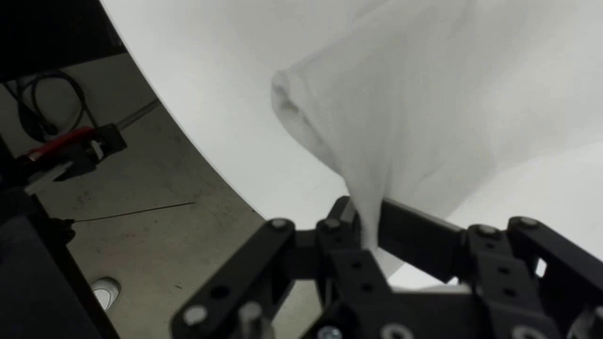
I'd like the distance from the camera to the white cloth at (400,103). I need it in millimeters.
213 millimeters.

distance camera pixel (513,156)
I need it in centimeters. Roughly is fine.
26 centimeters.

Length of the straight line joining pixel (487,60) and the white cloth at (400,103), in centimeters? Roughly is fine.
7 centimeters.

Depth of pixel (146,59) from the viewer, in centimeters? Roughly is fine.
24 centimeters.

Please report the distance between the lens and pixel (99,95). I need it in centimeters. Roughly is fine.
107 centimeters.

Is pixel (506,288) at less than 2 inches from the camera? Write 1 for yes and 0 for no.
0

